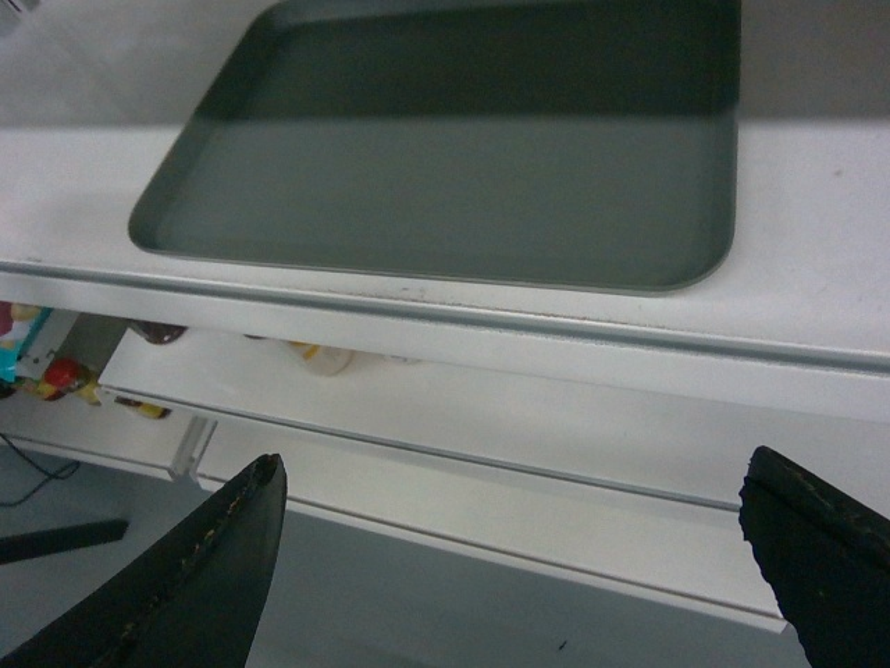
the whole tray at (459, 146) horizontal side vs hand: left
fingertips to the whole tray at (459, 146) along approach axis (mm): 277
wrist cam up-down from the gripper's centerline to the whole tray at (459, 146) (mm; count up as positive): 4
